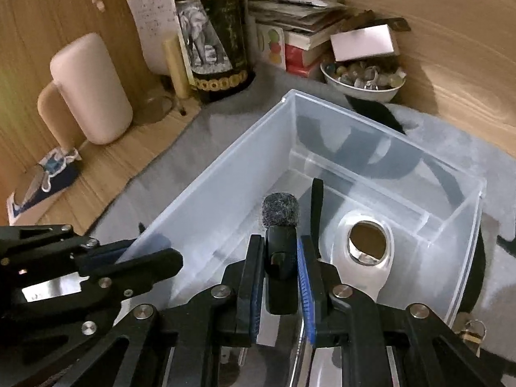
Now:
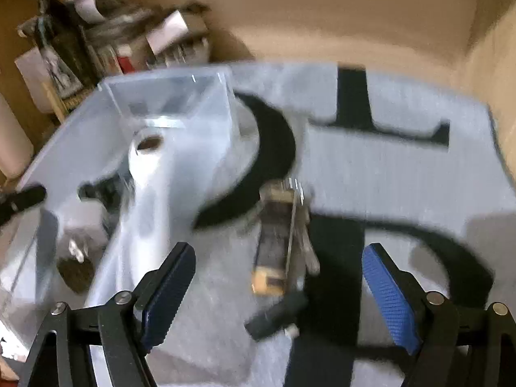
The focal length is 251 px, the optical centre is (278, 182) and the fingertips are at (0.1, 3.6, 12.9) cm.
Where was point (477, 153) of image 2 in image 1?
out of view
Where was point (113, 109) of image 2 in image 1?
[288, 131]
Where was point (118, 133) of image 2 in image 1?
[283, 161]
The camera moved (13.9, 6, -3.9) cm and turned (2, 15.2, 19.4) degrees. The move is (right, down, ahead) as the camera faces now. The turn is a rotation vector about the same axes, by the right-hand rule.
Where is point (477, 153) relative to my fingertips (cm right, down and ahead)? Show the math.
Match in image 1: out of view, so can't triangulate
Depth ≈ 22.5 cm
Right of the camera ≈ 23.4 cm
Down from the camera ≈ -3.5 cm
From the fingertips = (right, down, depth) − fingertips = (23.4, -3.5, 22.5) − (0.1, 3.6, 12.9) = (23.3, -7.1, 9.6) cm
Between the fingers? no
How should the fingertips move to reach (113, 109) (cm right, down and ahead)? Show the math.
Match in image 1: (288, 131)
Lens distortion: too large to triangulate
Depth ≈ 24.5 cm
Right of the camera ≈ -19.8 cm
Down from the camera ≈ -8.8 cm
From the fingertips = (right, down, depth) − fingertips = (-19.8, -8.8, 24.5) − (0.1, 3.6, 12.9) = (-19.9, -12.4, 11.6) cm
Between the fingers? no
